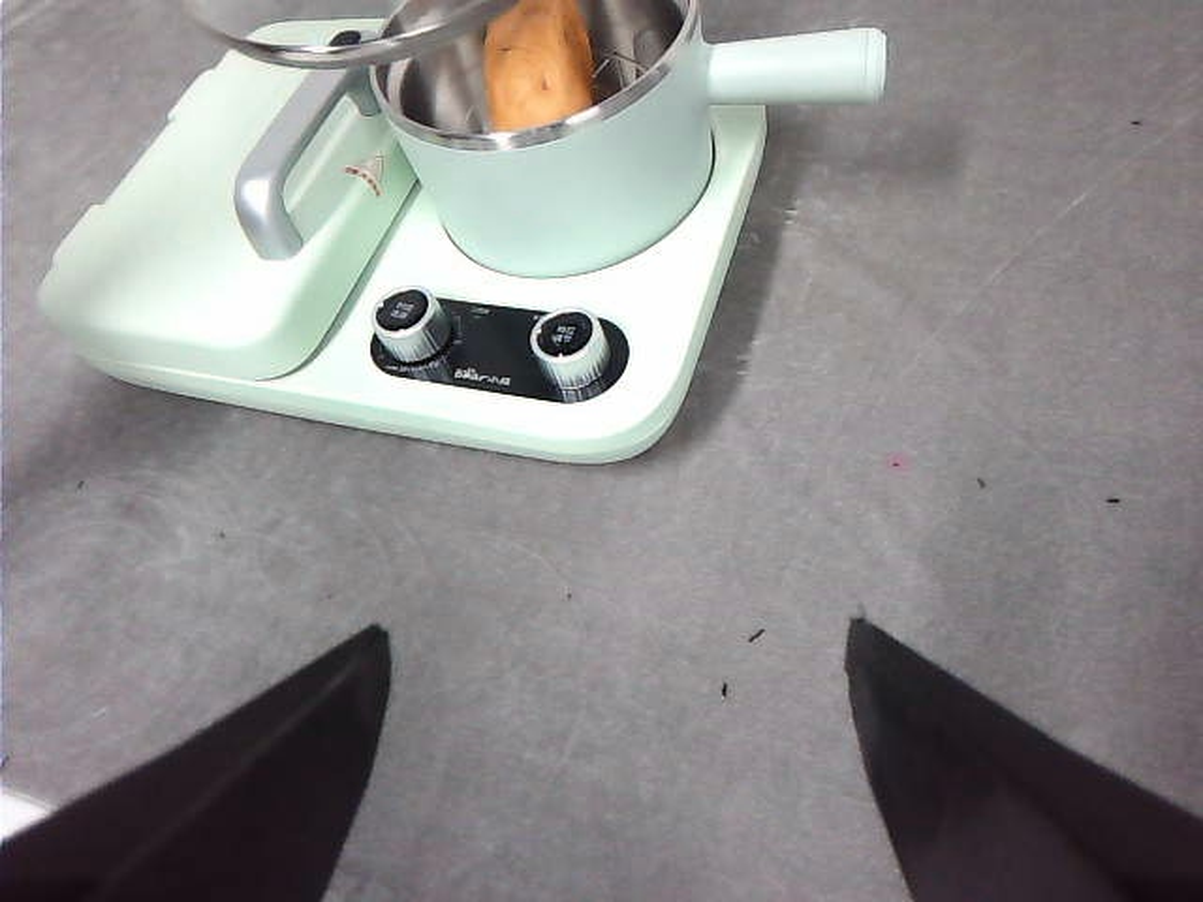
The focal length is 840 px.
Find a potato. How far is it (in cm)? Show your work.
Pixel: (536, 47)
Edges: (485, 65), (593, 65)
Span in the image = 593 - 485 = 108 px
Real span ≈ 5.1 cm
Depth = focal length · real span / span in the image = 840 · 5.1 / 108 = 39.7 cm
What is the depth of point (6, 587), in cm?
46.3
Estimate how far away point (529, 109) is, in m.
0.391
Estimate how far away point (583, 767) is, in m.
0.352
